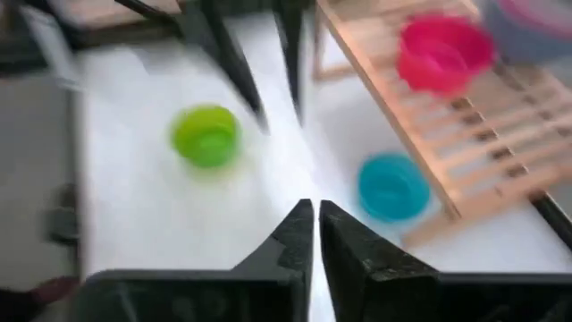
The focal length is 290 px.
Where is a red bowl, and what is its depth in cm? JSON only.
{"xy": [448, 48], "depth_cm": 40.3}
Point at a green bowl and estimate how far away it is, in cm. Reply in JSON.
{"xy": [206, 125], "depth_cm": 56.5}
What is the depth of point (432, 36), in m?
0.402
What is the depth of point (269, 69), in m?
0.677
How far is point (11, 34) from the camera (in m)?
0.703
